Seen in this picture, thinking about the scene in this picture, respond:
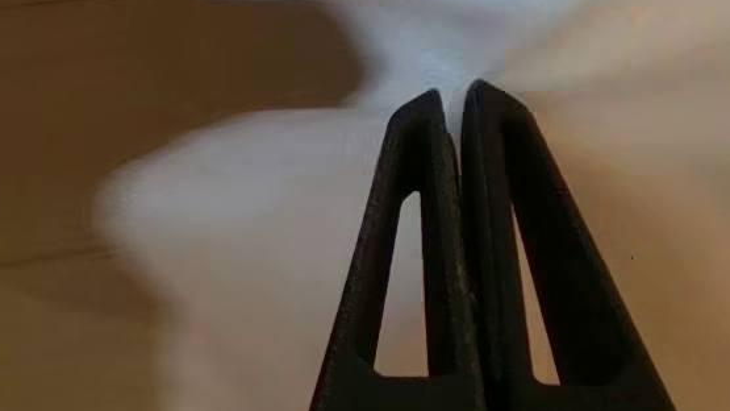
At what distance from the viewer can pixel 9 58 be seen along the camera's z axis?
0.660 metres

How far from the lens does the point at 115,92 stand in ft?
2.204

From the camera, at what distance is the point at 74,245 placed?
0.654 metres

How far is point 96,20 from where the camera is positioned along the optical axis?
67.6cm

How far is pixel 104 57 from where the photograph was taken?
2.209ft

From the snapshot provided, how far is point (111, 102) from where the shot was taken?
0.670 m

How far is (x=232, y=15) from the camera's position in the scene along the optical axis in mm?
695

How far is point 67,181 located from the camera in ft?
2.159
